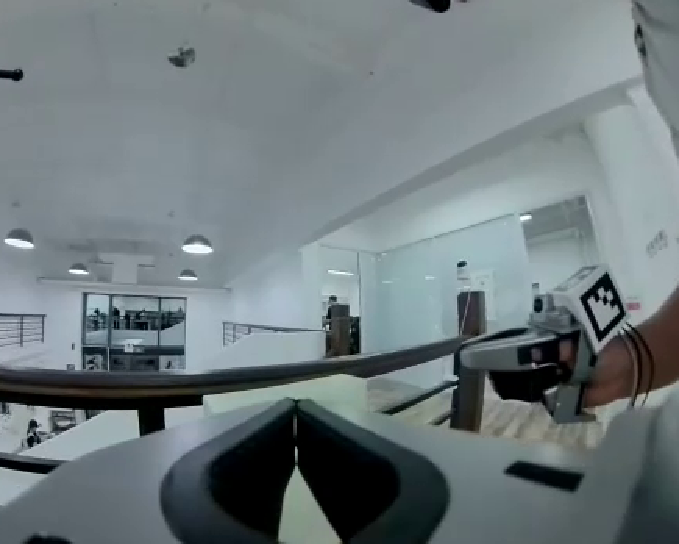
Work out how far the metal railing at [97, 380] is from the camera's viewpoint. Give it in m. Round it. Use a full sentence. Looking through the camera, the metal railing at [97, 380] is about 0.3 metres away.
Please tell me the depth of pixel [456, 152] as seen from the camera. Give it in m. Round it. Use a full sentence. Pixel [456, 152] is at a depth of 1.5 metres.
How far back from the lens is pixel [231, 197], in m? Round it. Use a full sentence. Pixel [231, 197] lies at roughly 4.1 metres from the camera.
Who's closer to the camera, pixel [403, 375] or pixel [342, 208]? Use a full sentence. Depth-wise, of pixel [403, 375] and pixel [342, 208], the nearer is pixel [342, 208].
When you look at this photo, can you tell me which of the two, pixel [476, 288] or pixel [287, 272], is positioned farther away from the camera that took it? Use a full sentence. Comparing pixel [476, 288] with pixel [287, 272], the object at greater depth is pixel [287, 272].
